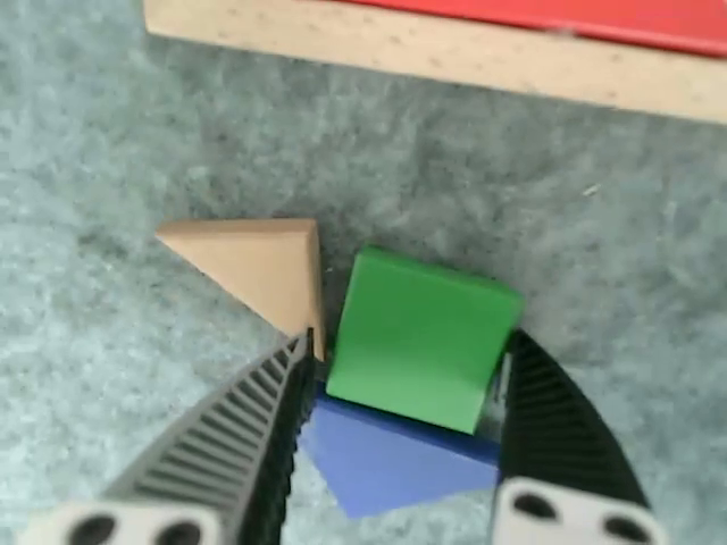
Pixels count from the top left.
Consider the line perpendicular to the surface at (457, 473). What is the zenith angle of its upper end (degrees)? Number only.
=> 1
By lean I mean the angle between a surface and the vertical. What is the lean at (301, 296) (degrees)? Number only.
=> 84
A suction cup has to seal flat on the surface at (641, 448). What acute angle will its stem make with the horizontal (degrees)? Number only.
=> 90
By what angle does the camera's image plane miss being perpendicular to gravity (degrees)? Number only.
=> 21
